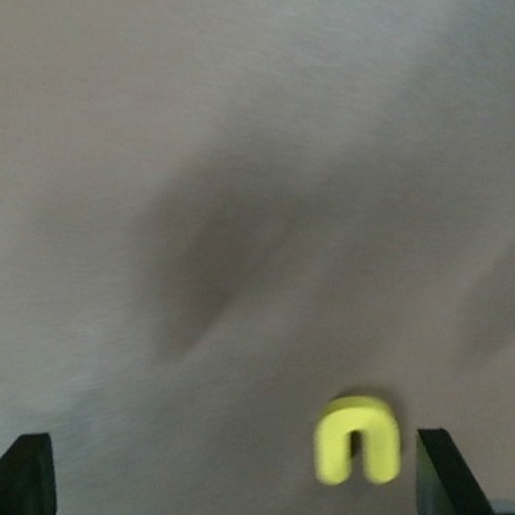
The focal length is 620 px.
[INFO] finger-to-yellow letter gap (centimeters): 4
